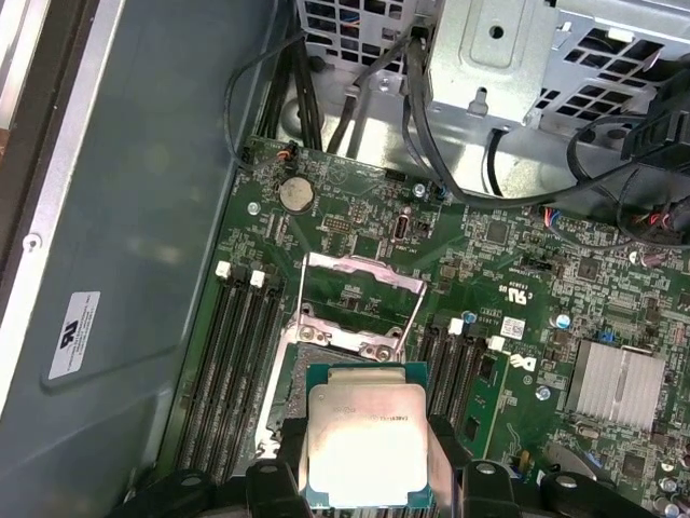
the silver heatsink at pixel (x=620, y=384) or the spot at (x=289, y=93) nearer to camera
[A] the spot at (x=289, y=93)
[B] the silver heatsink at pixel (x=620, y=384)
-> [B]
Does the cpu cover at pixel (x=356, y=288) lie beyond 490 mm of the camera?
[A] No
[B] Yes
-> [A]
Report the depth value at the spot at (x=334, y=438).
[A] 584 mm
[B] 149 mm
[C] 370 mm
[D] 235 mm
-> [B]
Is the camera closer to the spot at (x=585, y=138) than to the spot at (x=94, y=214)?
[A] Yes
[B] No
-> [B]
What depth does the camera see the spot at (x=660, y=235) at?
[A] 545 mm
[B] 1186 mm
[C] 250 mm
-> [C]
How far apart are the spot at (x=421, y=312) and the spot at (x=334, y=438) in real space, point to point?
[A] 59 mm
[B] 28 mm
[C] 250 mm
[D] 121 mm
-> [D]
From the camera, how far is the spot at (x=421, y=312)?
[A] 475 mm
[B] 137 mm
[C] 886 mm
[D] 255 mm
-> [D]
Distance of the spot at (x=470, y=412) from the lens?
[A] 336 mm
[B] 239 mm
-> [B]
